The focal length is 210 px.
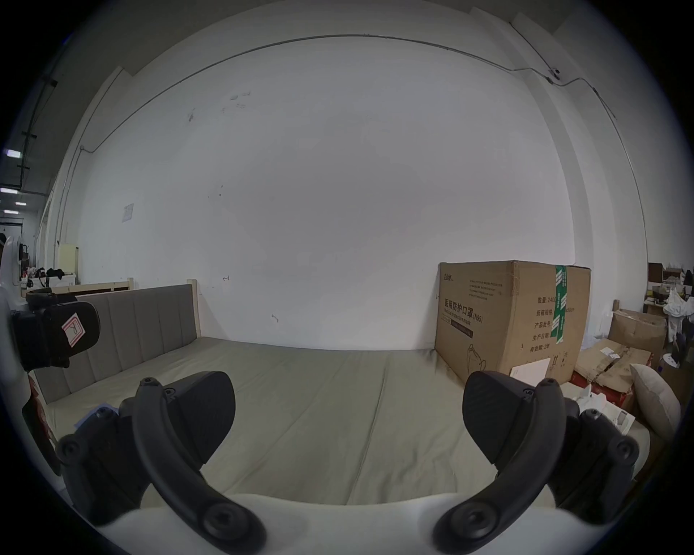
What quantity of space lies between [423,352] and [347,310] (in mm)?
486

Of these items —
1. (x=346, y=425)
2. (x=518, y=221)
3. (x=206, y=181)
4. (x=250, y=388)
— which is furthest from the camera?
(x=206, y=181)

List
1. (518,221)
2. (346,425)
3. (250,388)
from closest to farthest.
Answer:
(346,425)
(250,388)
(518,221)

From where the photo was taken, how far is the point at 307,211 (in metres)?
1.094

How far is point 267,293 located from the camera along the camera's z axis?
112.2cm

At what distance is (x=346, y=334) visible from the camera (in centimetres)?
111.3

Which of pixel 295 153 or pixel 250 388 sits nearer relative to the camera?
pixel 250 388

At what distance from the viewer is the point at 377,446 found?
40.7cm

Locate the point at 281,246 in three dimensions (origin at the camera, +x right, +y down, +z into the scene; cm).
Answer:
(-36.9, -17.7, 110.8)

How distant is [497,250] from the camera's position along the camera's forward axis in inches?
41.18

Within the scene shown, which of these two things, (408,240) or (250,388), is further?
(408,240)

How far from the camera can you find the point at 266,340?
1.130 meters

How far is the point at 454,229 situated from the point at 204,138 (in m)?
1.903

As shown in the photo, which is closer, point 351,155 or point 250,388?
point 250,388

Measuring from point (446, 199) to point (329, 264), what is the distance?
77.8cm

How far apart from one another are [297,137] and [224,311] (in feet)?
3.911

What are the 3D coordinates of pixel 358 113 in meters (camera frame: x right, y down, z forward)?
(0.074, -1.060, 1.050)

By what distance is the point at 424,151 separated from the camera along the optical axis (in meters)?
1.044

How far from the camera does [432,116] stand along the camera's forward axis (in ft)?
3.341

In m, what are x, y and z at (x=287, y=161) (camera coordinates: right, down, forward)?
(-0.360, -0.705, 1.082)

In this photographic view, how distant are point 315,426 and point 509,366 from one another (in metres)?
0.624

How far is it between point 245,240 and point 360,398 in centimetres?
103.1

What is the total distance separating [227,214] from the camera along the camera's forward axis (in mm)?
1110
